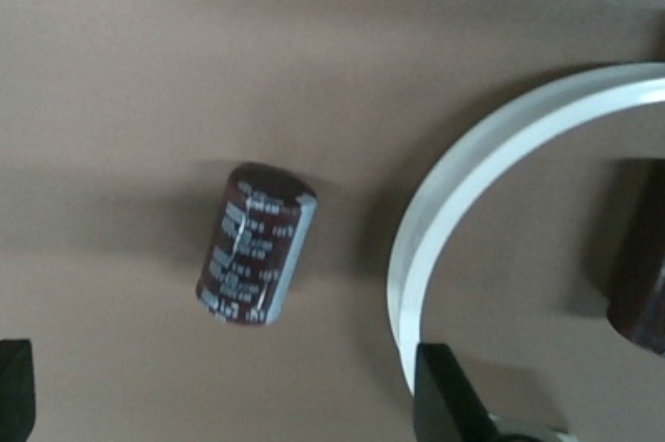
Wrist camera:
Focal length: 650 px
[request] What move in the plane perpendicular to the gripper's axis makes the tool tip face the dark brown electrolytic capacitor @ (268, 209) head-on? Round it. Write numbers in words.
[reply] right: one centimetre, up: four centimetres
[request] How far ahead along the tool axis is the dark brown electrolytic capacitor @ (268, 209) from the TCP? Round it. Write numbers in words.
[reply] four centimetres
